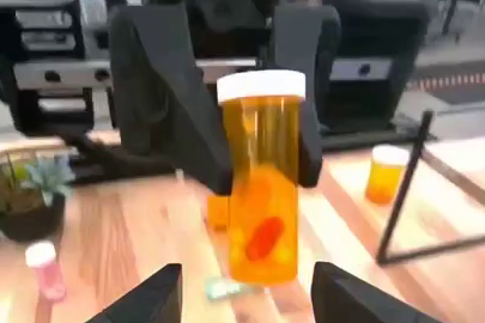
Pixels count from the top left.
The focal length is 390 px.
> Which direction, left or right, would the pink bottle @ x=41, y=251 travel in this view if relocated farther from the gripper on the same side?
left
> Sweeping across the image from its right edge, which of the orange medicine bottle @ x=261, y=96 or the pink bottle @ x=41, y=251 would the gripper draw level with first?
the orange medicine bottle
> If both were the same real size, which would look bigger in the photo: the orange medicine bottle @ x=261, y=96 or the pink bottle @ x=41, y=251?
the orange medicine bottle
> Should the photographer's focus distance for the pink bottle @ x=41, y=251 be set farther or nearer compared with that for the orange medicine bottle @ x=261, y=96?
farther
